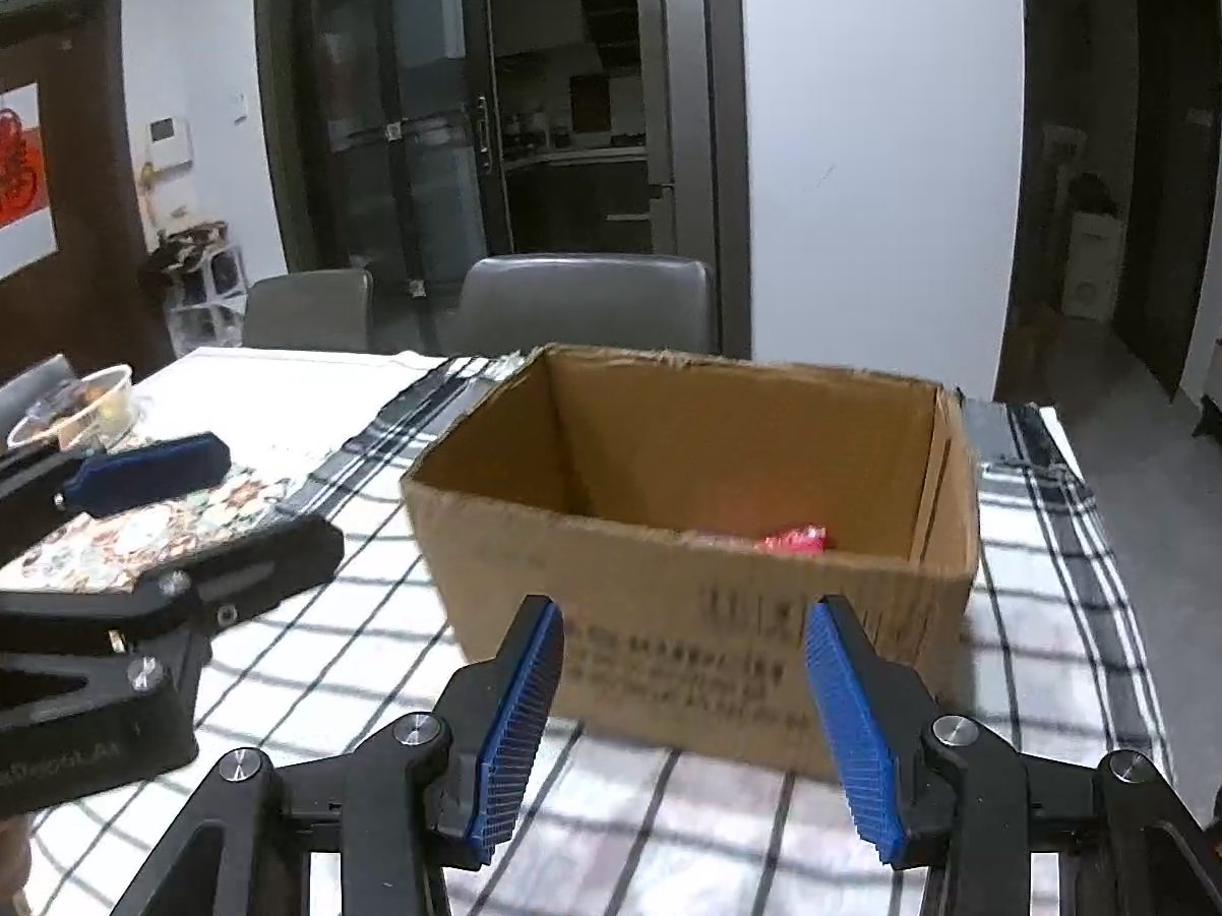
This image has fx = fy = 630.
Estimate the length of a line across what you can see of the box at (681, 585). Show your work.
True size ≈ 20.3 cm
Edges: (661, 743), (712, 358)
Apparent size = √((712 - 661)² + (743 - 358)²) = 388 px
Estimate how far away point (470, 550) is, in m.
0.251
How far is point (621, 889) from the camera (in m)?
0.229
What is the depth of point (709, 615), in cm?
22.6
